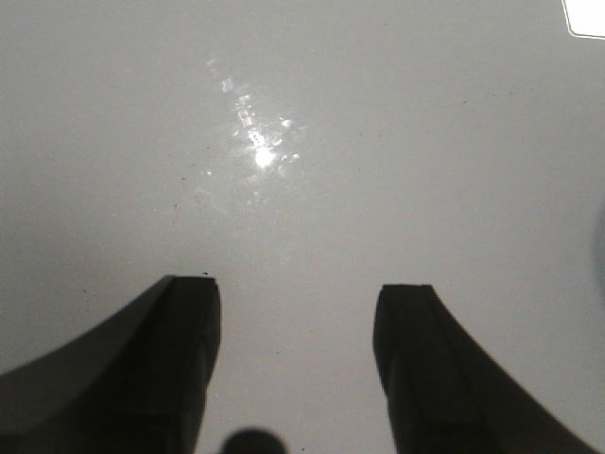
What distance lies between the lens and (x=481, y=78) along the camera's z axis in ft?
1.209

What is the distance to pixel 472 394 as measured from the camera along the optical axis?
7.7cm

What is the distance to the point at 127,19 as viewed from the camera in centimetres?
37.7

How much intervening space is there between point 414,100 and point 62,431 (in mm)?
335

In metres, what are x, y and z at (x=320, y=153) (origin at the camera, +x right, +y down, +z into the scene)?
(0.013, -0.038, 0.334)

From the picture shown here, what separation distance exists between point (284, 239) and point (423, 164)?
0.380 feet

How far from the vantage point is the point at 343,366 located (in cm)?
27.7

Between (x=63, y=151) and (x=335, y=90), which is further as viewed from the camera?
(x=335, y=90)

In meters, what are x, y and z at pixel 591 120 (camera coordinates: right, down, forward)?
(0.220, -0.065, 0.357)

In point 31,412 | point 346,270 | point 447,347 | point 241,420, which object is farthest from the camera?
point 346,270

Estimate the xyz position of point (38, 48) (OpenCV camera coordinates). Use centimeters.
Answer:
(-20.5, -12.1, 36.1)

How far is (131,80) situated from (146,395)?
1.049 ft

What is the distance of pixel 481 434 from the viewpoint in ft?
0.235

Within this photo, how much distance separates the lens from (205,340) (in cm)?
9.9

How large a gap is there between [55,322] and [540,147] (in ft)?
1.144

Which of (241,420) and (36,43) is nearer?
(241,420)

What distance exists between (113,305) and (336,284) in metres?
0.138

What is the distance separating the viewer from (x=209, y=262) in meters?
0.298

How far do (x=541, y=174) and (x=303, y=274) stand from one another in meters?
0.187

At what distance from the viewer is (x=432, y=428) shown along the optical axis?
0.239 ft

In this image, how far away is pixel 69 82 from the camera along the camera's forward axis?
13.76 inches

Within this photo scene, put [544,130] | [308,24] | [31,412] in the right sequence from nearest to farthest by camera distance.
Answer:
[31,412] → [544,130] → [308,24]

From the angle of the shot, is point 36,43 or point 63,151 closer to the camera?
point 63,151
